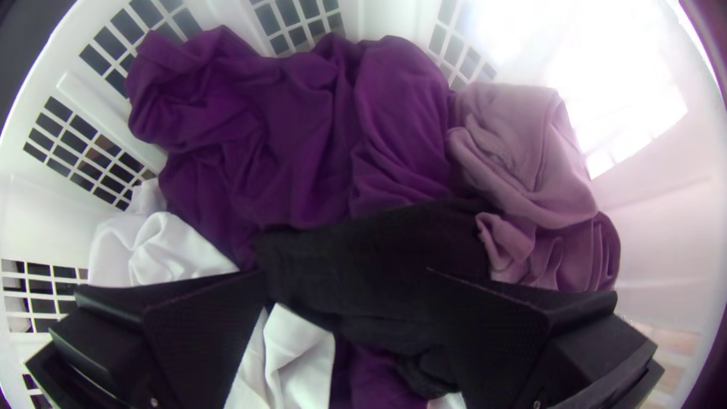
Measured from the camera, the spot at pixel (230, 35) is 169 mm away.
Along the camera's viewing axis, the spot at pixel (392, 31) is 229 mm out.
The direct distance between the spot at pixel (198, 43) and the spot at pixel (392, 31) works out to 193 mm.
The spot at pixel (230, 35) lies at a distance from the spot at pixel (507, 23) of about 224 mm.
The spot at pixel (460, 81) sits 215 mm from the camera.
